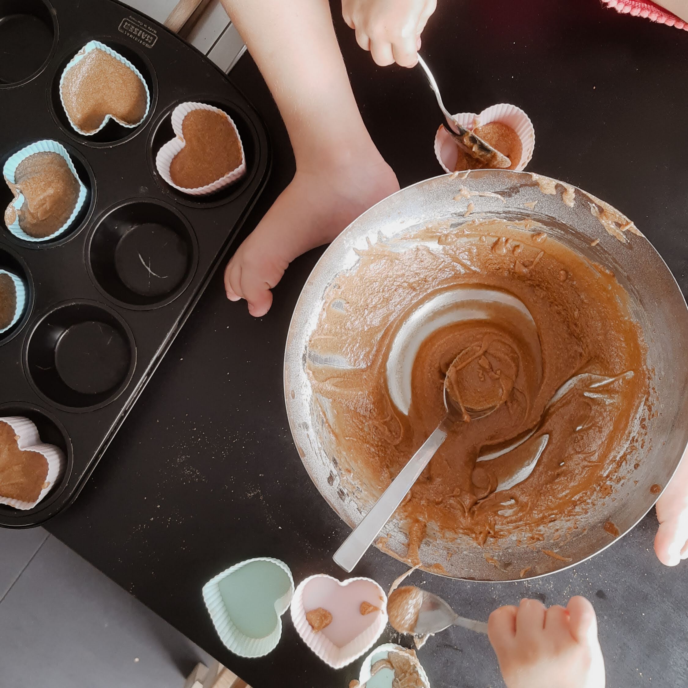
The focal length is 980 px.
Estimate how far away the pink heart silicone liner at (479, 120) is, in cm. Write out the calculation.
Edge pixels: (435, 137), (534, 137)
Real size ≈ 6.1 cm
Size in the image = 534 − 435 = 99 px
Distance = focal length × real size / size in the image = 980 × 6.1 / 99 = 60.4 cm
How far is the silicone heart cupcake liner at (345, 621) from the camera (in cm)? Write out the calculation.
Edge pixels: (292, 621), (387, 621)
Real size ≈ 5.9 cm
Size in the image = 387 − 292 = 95 px
Distance = focal length × real size / size in the image = 980 × 5.9 / 95 = 60.9 cm
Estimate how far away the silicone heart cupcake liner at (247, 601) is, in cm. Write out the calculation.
Edge pixels: (248, 559), (248, 658)
Real size ≈ 6.2 cm
Size in the image = 658 − 559 = 99 px
Distance = focal length × real size / size in the image = 980 × 6.2 / 99 = 61.4 cm
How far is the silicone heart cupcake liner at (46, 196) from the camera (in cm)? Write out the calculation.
Edge pixels: (43, 140), (43, 241)
Real size ≈ 6.6 cm
Size in the image = 241 − 140 = 101 px
Distance = focal length × real size / size in the image = 980 × 6.6 / 101 = 64.0 cm
